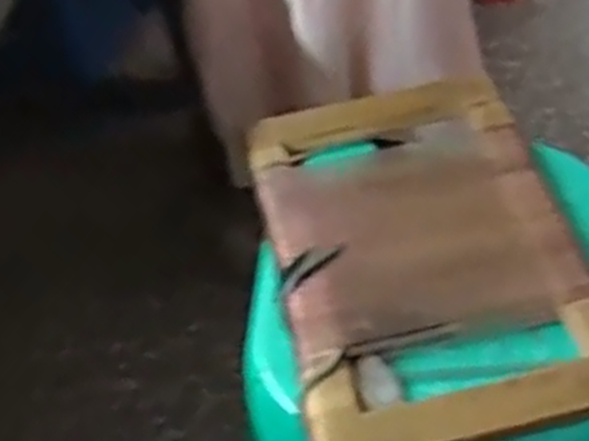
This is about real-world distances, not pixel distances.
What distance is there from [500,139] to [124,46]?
0.890 m

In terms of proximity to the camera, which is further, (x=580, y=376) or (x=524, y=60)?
(x=524, y=60)

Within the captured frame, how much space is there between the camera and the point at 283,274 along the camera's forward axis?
711 millimetres

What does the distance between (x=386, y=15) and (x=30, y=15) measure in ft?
1.775

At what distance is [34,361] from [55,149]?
27.5 cm

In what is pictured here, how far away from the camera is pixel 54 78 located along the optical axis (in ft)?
4.065

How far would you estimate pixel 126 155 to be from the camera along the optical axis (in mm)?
1273

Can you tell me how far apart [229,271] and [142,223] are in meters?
0.142

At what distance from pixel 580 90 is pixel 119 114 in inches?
25.93

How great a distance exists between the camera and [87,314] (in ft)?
4.141

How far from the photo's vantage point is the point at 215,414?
3.713 ft

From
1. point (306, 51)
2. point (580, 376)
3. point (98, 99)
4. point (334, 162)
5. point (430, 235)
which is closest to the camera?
point (580, 376)

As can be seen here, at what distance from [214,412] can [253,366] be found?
0.474 meters

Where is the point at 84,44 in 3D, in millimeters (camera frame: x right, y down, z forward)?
(-301, -253, 1365)

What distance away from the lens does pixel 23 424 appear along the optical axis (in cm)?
120.3

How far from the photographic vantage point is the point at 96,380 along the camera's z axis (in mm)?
1258

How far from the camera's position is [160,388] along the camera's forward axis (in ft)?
3.763

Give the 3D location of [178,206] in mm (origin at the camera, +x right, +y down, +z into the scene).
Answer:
(-161, -19, 1308)

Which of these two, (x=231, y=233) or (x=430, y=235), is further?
(x=231, y=233)

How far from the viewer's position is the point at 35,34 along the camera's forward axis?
1.217 m

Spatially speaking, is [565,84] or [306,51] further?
[565,84]

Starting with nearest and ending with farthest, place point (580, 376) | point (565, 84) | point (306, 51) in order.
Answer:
point (580, 376) < point (306, 51) < point (565, 84)

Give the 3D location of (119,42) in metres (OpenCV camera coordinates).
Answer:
(-0.273, -0.279, 1.481)
